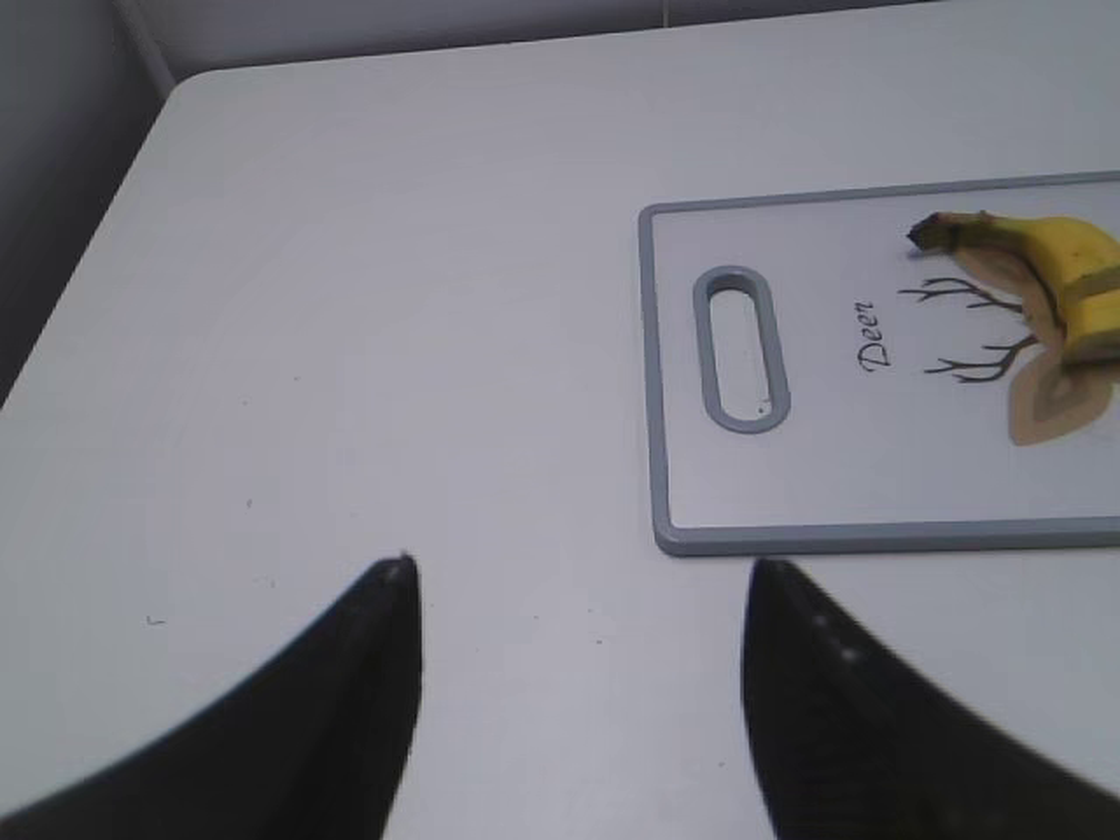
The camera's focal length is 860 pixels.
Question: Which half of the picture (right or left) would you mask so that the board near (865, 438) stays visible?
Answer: left

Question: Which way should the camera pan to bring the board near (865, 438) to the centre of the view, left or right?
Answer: right

